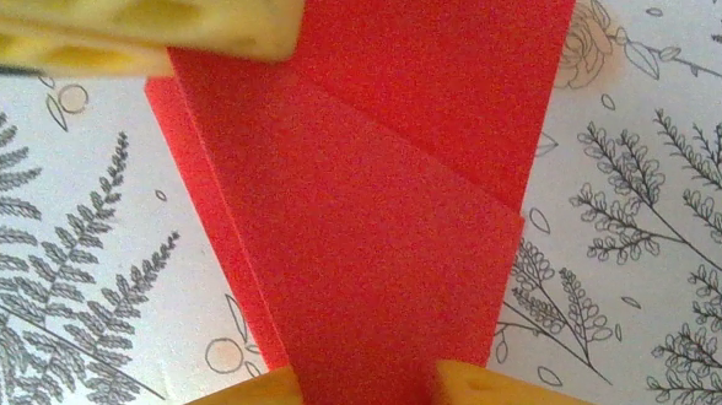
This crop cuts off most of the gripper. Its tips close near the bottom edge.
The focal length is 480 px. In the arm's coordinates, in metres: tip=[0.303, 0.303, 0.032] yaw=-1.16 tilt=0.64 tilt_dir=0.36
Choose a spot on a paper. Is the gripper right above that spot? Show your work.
Paper: at (630, 313)
Spot straight below the gripper: (376, 383)
Offset right in the image ≈ 0.062 m
Offset up in the image ≈ 0.012 m
Image right, in the arm's axes = (cos(yaw), sin(yaw)) = (cos(-1.16), sin(-1.16)) = (0.399, -0.917)
Image up, in the arm's axes = (-sin(yaw), cos(yaw)) = (0.917, 0.399)
Move = offset right * image right + offset up * image up = 0.062 * (0.399, -0.917) + 0.012 * (0.917, 0.399) = (0.036, -0.052) m
Target = tip + move = (0.303, 0.303) + (0.036, -0.052) = (0.339, 0.251) m
Distance to move = sqrt(0.036^2 + (-0.052)^2) = 0.063 m
Lined up (within 0.02 m)? 0.063 >= 0.02, so no
